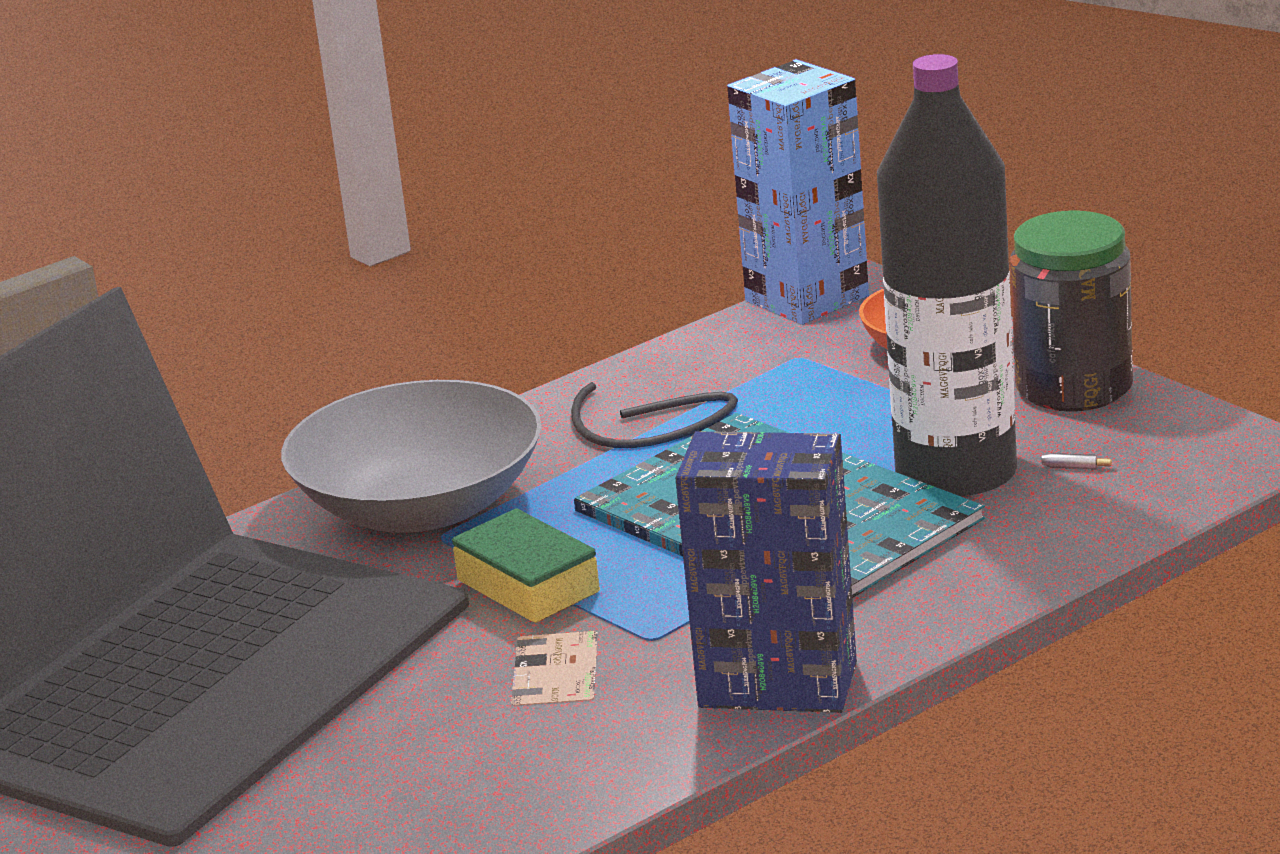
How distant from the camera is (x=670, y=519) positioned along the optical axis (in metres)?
2.121

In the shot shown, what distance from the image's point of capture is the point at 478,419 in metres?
2.244

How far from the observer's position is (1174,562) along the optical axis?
80.88 inches

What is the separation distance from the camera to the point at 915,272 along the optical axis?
6.768 ft

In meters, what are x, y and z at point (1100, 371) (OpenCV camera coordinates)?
(0.340, -0.041, 2.220)

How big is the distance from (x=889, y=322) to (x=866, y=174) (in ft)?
8.547

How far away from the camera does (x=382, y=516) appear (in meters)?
2.110

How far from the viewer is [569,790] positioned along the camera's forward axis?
1848 mm

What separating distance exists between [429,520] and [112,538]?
22.1 cm

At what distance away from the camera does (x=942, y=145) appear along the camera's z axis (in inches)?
79.93

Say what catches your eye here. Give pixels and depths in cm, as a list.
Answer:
- bottle [947,291]: 206.2 cm
- laptop [159,601]: 208.3 cm

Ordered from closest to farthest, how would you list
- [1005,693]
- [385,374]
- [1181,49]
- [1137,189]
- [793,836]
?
1. [793,836]
2. [1005,693]
3. [385,374]
4. [1137,189]
5. [1181,49]

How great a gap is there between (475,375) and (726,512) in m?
2.339

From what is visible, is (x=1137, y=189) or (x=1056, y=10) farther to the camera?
(x=1056, y=10)

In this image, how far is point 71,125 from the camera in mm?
5220

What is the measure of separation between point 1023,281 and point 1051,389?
0.281 feet

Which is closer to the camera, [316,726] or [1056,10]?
[316,726]

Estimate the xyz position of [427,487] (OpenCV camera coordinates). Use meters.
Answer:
(-0.157, 0.045, 2.213)
